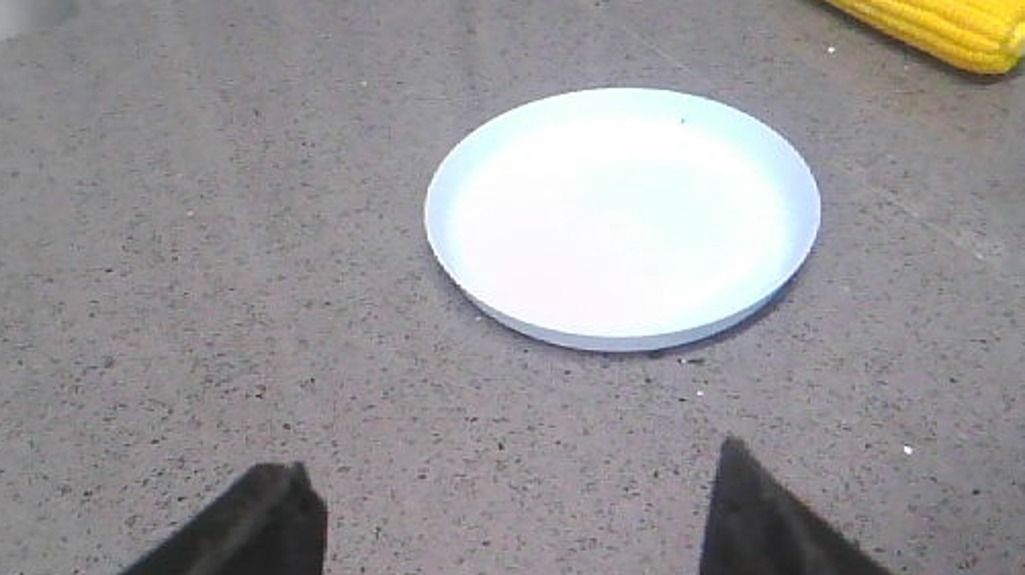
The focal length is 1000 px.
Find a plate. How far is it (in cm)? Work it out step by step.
Location: (608, 219)
Edges: (426, 219), (819, 219)
Size in the image = 819 − 426 = 393 px
Actual size ≈ 17.9 cm
Distance from the camera = focal length × actual size / size in the image = 1000 × 17.9 / 393 = 45.5 cm
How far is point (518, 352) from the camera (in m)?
0.43
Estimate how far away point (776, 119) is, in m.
0.54
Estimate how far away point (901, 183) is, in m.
0.49
